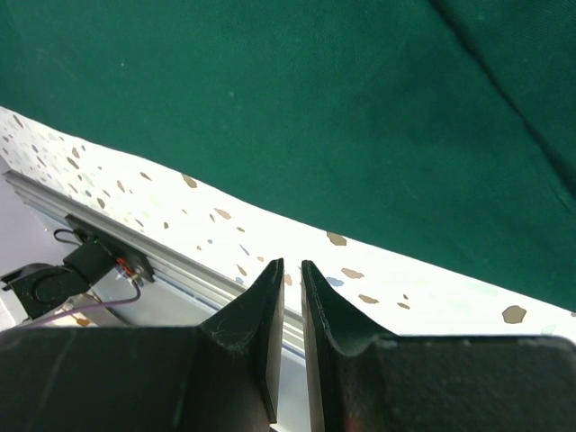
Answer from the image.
Along where the gripper points, the separation between its tips and the green cloth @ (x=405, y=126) is 71 mm.
The left/right displacement of the green cloth relative to the tool tip is 58 mm to the right.
